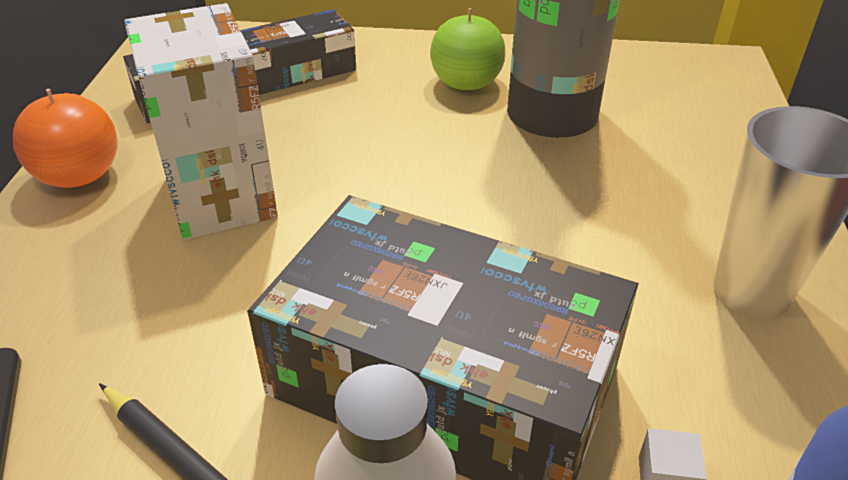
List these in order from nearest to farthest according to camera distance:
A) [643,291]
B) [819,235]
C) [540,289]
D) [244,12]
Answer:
[540,289], [819,235], [643,291], [244,12]

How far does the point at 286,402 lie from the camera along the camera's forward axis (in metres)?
0.425

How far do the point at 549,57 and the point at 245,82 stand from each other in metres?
0.231

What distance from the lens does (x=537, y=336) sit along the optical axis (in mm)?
373

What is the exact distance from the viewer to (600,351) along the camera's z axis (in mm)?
366

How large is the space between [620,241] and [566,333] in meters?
0.172

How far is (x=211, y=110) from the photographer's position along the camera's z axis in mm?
474

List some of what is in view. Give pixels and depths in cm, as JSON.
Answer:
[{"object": "block", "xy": [671, 456], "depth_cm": 37.4}]

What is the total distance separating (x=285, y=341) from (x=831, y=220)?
0.965 feet

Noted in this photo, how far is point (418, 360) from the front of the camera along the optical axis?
0.362 meters

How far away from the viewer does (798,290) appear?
0.463m

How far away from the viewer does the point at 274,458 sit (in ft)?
1.316

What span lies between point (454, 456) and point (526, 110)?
1.046 ft

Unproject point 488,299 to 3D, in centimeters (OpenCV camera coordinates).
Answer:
(3.2, 3.0, 39.1)

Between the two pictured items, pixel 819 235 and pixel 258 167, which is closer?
pixel 819 235

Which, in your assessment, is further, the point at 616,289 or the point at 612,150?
the point at 612,150

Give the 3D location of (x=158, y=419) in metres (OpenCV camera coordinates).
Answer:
(-0.138, 0.093, 0.405)

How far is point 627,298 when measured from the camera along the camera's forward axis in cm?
39.2
